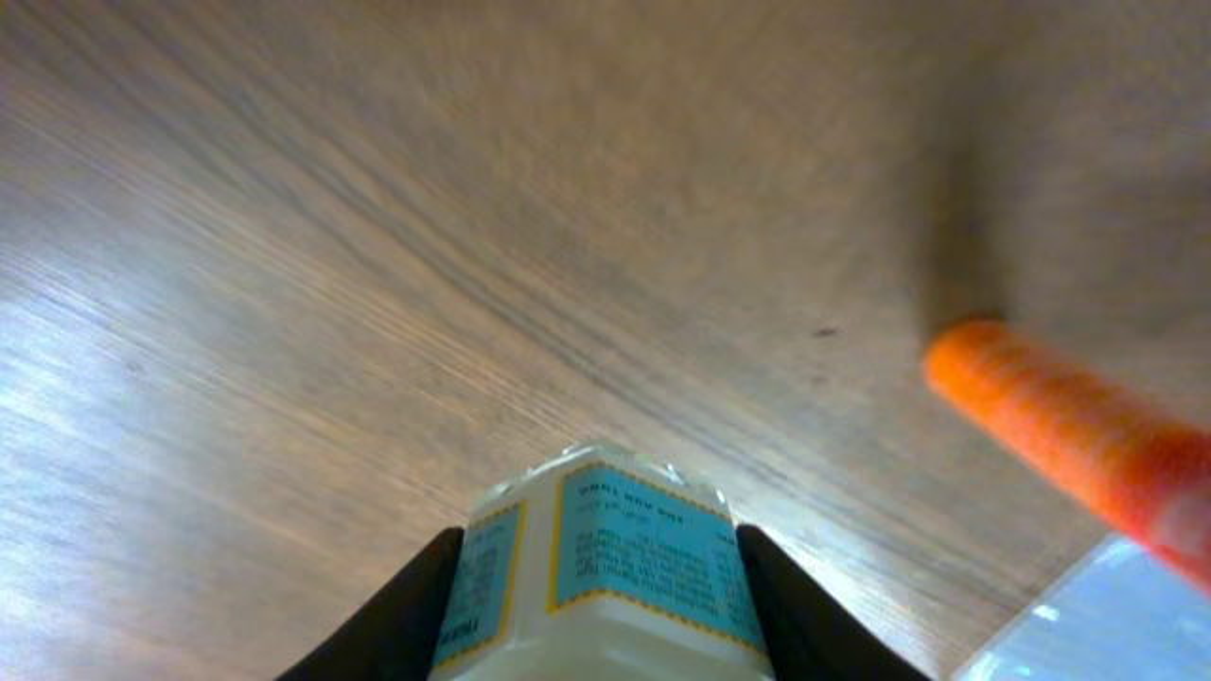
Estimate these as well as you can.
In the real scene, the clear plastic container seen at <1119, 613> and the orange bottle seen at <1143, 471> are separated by seventeen centimetres, point to point.
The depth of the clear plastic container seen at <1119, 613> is twenty-four centimetres.
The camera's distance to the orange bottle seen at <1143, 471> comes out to thirteen centimetres.
